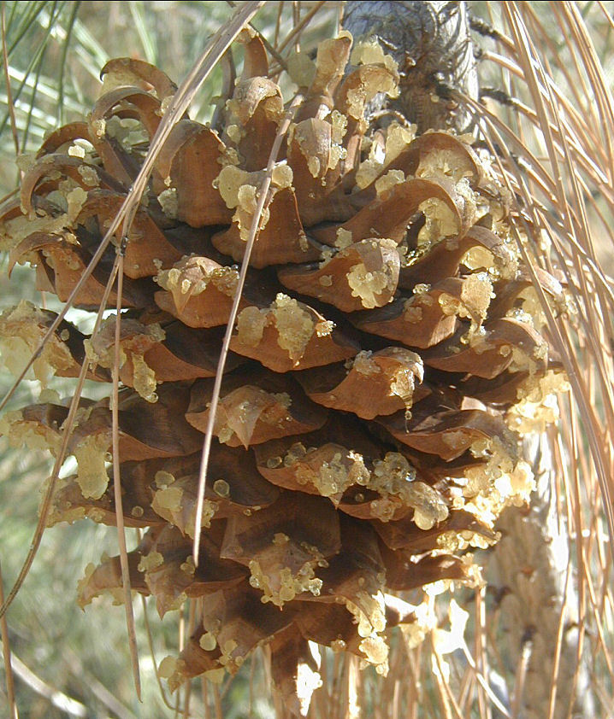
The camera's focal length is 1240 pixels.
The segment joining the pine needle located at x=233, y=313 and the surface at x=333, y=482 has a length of 3 inches.
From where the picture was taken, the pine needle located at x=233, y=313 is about 14 inches away.
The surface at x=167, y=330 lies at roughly 16 inches from the camera.
